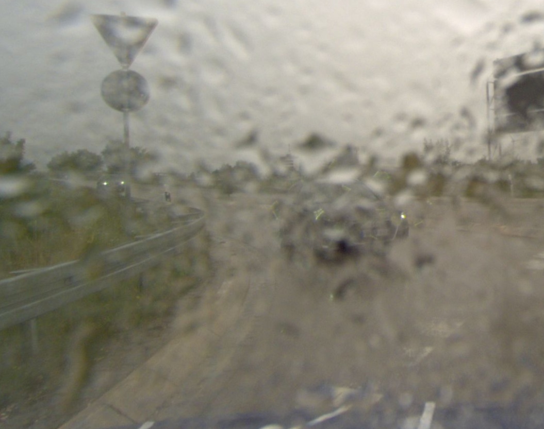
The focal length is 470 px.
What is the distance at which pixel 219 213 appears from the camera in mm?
22521

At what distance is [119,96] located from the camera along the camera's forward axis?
740 centimetres

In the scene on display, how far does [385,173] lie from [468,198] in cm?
1197

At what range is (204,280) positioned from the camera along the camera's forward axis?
778 cm

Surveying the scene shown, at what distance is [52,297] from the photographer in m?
4.12

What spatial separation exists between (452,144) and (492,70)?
21519 mm

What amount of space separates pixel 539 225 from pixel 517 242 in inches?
42.7

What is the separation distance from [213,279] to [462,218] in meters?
7.24

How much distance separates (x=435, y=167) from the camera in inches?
1277

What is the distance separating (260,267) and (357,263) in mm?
1880

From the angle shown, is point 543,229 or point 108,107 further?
point 543,229

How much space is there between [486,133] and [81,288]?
10.3 m

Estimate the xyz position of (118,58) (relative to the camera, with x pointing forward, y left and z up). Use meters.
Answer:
(7.34, 1.95, 2.17)

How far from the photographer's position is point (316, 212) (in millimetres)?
9295

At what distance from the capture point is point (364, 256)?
26.8 feet

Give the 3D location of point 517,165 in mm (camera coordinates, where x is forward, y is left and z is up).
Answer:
(28004, -16055, 3079)

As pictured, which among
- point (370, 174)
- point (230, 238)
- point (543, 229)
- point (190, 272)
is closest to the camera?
point (190, 272)

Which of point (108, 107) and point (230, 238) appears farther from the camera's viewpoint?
point (230, 238)

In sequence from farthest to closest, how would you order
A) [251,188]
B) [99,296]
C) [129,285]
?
[251,188] > [129,285] > [99,296]

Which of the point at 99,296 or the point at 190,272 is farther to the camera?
the point at 190,272

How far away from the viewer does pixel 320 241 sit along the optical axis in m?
8.44

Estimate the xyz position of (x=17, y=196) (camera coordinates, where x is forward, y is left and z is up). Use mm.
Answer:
(37511, 15195, 1402)

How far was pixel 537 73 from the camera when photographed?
10480 mm
